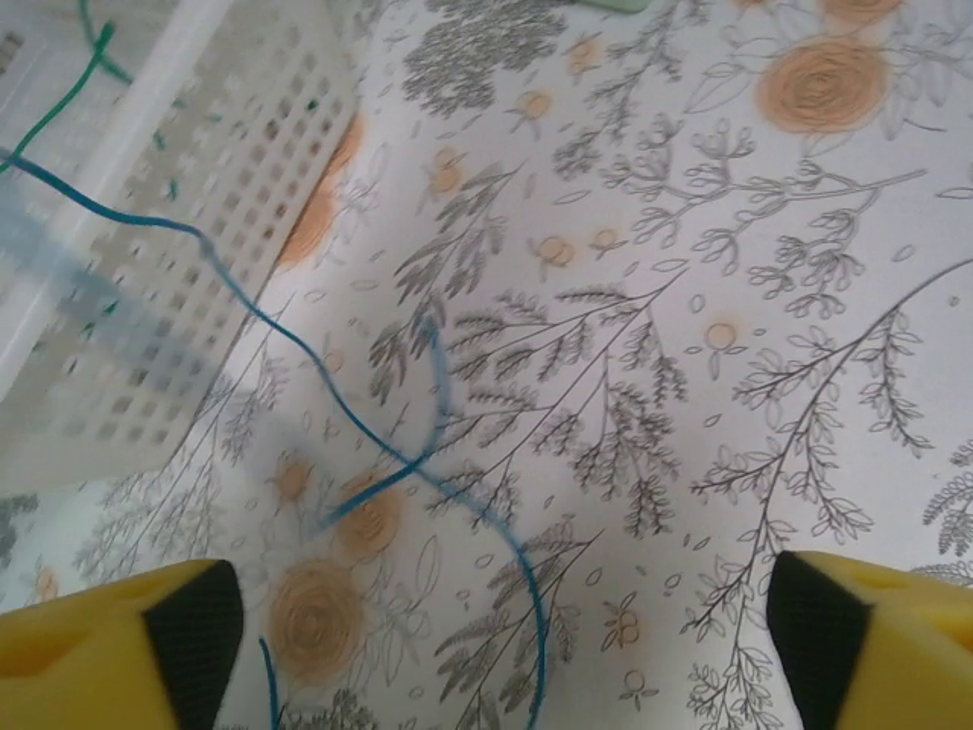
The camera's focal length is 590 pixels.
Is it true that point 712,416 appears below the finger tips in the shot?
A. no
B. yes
A.
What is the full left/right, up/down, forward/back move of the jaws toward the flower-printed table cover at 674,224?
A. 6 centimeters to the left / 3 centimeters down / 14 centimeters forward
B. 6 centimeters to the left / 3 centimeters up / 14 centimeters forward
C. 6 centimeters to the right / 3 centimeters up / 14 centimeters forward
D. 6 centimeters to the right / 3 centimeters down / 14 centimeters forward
C.
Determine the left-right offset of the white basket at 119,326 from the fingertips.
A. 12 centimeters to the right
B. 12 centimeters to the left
B.
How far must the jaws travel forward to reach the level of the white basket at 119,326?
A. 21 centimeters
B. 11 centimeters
B.
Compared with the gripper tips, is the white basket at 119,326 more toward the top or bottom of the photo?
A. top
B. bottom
A.
